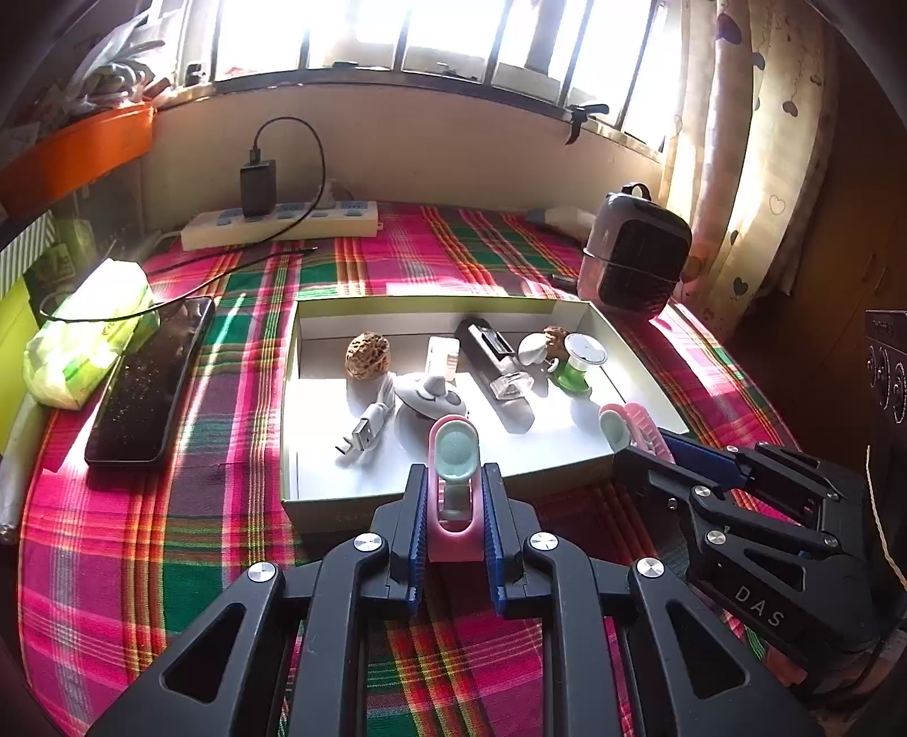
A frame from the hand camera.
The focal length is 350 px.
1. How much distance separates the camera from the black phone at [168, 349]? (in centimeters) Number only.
19.2
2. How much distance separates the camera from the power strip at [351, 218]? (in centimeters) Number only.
36.3
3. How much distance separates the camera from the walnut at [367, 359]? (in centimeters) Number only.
20.4
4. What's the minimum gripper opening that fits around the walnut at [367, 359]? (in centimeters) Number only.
2.7
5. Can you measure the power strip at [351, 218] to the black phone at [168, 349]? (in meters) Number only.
0.256
